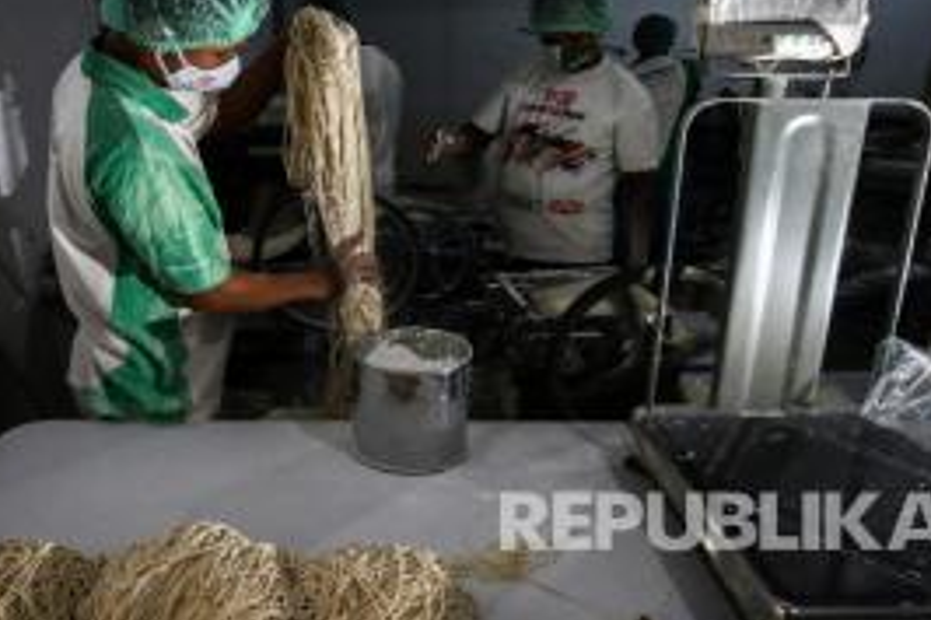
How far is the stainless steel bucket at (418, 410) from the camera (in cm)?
136.4
